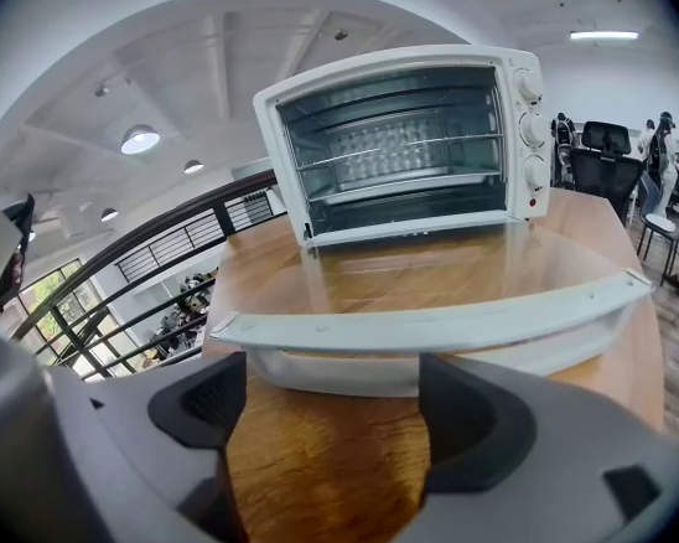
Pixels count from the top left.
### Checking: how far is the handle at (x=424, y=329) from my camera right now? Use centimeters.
~7.9 centimetres

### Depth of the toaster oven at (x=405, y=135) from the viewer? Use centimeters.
~36.4 centimetres

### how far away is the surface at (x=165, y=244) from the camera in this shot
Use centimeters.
~443.6 centimetres

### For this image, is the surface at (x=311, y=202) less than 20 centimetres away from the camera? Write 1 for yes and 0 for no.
0

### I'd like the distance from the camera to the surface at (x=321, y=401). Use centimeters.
~10.8 centimetres

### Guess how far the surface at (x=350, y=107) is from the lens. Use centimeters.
~24.5 centimetres

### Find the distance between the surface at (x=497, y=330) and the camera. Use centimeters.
~6.8 centimetres

